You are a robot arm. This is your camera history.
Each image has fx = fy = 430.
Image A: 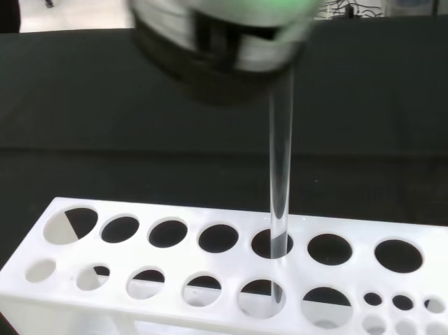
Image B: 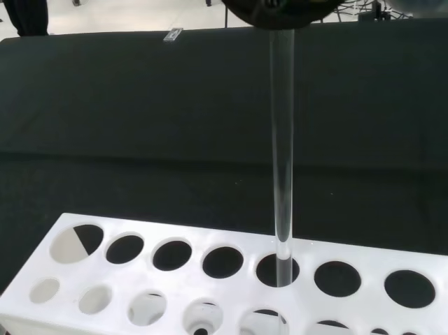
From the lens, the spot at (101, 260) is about 23.3 centimeters away.
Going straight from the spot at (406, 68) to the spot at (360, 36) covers 11.0 centimeters.
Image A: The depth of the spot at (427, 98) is 45.7 centimeters.
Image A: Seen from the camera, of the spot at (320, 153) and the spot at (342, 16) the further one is the spot at (342, 16).
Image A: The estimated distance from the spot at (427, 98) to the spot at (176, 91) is 28.8 centimeters.
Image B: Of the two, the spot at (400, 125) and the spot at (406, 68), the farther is the spot at (406, 68).
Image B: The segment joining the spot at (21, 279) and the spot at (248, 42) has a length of 49.1 centimeters.
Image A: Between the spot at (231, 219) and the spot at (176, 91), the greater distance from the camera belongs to the spot at (176, 91).
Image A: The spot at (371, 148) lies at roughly 40.4 centimeters from the camera.
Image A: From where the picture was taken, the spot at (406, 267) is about 26.9 centimeters away.
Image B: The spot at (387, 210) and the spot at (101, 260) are 22.7 centimeters apart.
